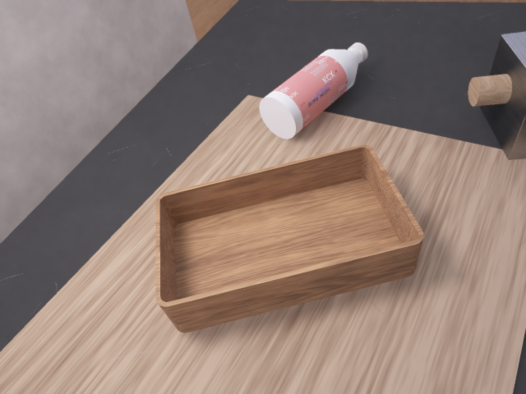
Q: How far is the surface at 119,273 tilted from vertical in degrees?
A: 90
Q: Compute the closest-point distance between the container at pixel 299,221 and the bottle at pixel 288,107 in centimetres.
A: 8.7
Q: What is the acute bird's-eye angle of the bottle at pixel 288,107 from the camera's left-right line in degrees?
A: 47
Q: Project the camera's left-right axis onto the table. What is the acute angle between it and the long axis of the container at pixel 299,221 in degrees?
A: 11
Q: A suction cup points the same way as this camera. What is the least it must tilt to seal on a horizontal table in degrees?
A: 43
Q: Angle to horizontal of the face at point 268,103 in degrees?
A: 90
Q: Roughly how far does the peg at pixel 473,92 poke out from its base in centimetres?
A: 3.5
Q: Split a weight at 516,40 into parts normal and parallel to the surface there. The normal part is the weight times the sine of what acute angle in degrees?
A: 90
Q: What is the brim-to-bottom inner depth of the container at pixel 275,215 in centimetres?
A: 5.0
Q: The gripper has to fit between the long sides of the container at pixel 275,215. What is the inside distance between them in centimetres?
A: 13.2
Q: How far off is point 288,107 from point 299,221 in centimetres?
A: 15.3
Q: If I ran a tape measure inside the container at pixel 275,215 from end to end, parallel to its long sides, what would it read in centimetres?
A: 23.5
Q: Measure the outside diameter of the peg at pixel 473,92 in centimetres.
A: 3.3
